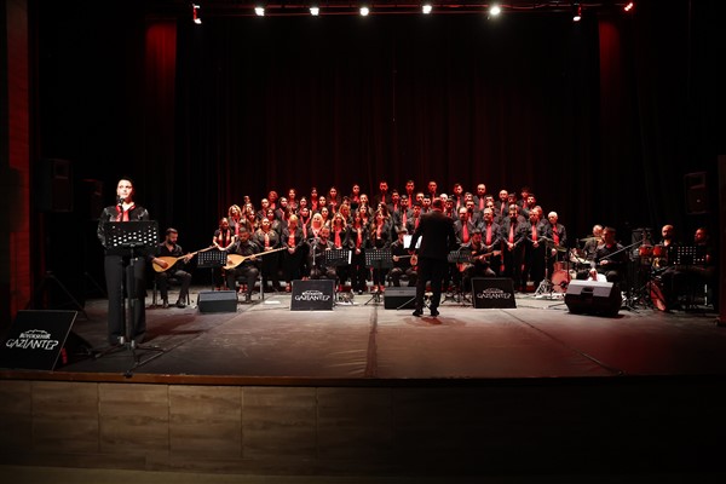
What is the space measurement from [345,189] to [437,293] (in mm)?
8132

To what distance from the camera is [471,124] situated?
52.5 feet

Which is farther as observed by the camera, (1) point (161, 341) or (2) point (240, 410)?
(1) point (161, 341)

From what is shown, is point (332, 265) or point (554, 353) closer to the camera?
point (554, 353)

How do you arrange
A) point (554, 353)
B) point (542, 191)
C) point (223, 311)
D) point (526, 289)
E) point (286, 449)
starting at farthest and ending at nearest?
1. point (542, 191)
2. point (526, 289)
3. point (223, 311)
4. point (554, 353)
5. point (286, 449)

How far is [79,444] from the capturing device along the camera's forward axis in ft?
15.5

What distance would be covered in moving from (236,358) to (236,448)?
127 cm

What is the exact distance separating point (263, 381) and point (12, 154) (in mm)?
5316

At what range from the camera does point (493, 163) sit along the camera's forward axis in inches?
624

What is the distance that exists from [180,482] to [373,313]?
4917 millimetres

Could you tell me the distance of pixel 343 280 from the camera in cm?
1287

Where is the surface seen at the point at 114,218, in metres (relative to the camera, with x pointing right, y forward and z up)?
(-2.74, 6.25, 0.26)

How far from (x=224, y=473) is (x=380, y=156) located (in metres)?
12.3

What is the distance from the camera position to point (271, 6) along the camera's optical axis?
13391 mm

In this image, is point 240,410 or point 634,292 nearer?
point 240,410

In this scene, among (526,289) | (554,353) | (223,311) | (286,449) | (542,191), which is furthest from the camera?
(542,191)

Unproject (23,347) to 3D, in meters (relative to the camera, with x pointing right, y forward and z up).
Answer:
(-3.11, 5.20, -0.97)

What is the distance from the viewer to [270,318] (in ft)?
28.3

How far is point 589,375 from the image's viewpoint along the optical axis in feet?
15.9

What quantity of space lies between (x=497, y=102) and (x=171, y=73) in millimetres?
8824

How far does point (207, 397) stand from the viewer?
15.4 ft

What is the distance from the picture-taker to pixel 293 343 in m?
6.59

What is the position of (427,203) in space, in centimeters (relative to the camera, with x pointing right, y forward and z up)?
(147, 1288, 87)
